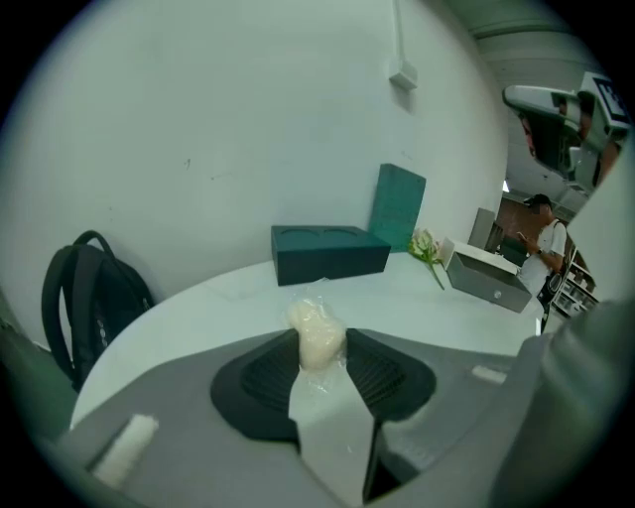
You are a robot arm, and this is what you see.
How far away does the flower sprig at x=427, y=249 sit from the point where this was shot?
A: 157.1 centimetres
B: 79.7 centimetres
C: 40.4 centimetres
C
Nearer to camera: the green case at x=397, y=207, or the dark blue box at x=327, y=253?
A: the dark blue box
B: the green case
A
how far is the dark blue box at x=327, y=253 from the green case at x=397, y=207 in real life
A: 57.0 centimetres
B: 118.0 centimetres
C: 244.2 centimetres
D: 27.5 centimetres
D
Next, the distance between the flower sprig at x=427, y=249 and the spot at x=386, y=168.
A: 15.2 centimetres
B: 27.2 centimetres
B
I'd like the distance from the camera to the spot at x=379, y=261.
A: 44.3 centimetres
B: 31.4 centimetres
B
If I'm looking through this camera, how far away is the spot at x=215, y=254?
A: 63.2 centimetres
B: 32.5 centimetres
C: 8.6 centimetres
D: 16.7 centimetres
B
depth check: the spot at x=369, y=336 vs the spot at x=444, y=184, which is farther
A: the spot at x=444, y=184
B: the spot at x=369, y=336
A
The spot at x=353, y=242 is how far from the camera?
A: 3.7 centimetres
B: 7.4 centimetres
C: 29.5 centimetres
D: 14.7 centimetres
C
